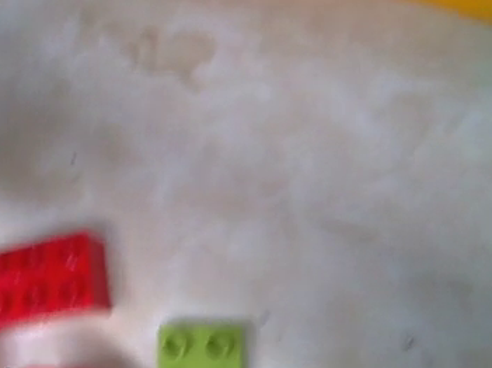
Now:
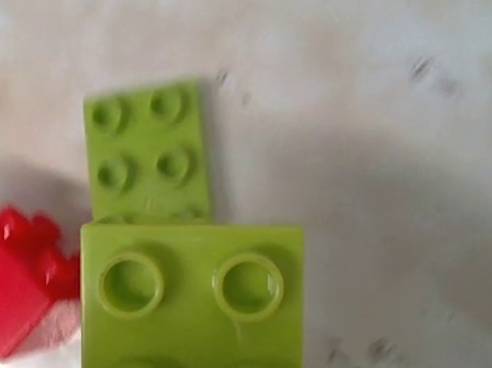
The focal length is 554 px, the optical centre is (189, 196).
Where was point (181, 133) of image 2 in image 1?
[227, 365]
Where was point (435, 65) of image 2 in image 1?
[420, 342]
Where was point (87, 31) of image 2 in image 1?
[173, 260]
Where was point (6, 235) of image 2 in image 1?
out of view
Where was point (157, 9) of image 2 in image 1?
[226, 255]
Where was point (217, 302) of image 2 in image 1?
out of view
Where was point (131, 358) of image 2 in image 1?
out of view
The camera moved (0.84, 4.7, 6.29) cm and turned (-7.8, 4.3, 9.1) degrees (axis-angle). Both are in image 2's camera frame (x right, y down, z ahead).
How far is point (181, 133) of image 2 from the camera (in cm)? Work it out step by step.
Match in image 1: (227, 365)
Lens distortion: small
Without the rotation = (227, 365) rotated by (7.8, -4.3, -9.1) degrees = (204, 281)
Shift in y = 281 - 133 = 148 px
Pixels from centre = 281 - 196 = 85 px
Depth = (focal length · move down - pixels from centre · move ahead) / shift = (554 · 4.7 - 85 · 6.29) / 148 = (2603.8 - 534.65) / 148 = 2069.15 / 148 = 14.0 cm
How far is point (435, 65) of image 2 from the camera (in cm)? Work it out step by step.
Match in image 1: (420, 342)
Lens distortion: small
Without the rotation = (420, 342) rotated by (7.8, -4.3, -9.1) degrees = (382, 228)
Shift in y = 228 - 65 = 163 px
Pixels from centre = 228 - 196 = 32 px
Depth = (focal length · move down - pixels from centre · move ahead) / shift = (554 · 4.7 - 32 · 6.29) / 163 = (2603.8 - 201.28) / 163 = 2402.52 / 163 = 14.7 cm
